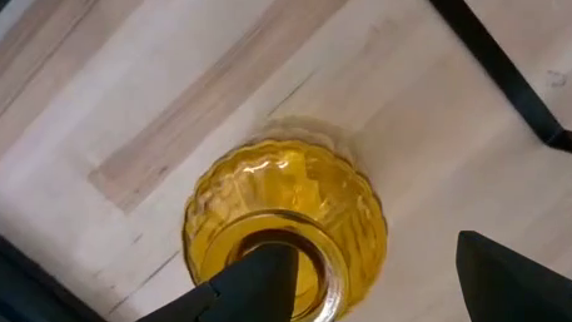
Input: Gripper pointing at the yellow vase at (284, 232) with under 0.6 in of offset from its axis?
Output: No
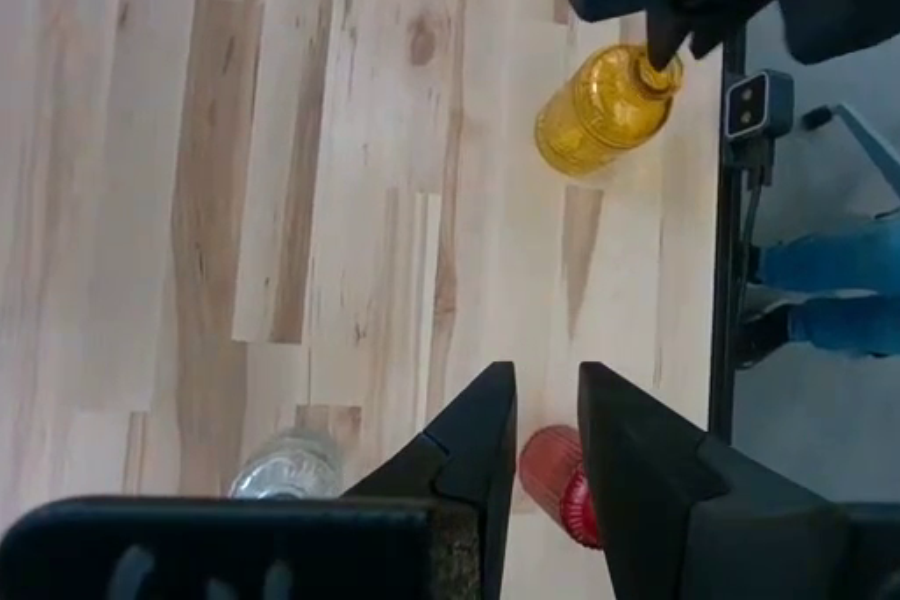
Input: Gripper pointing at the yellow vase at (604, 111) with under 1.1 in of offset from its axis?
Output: No
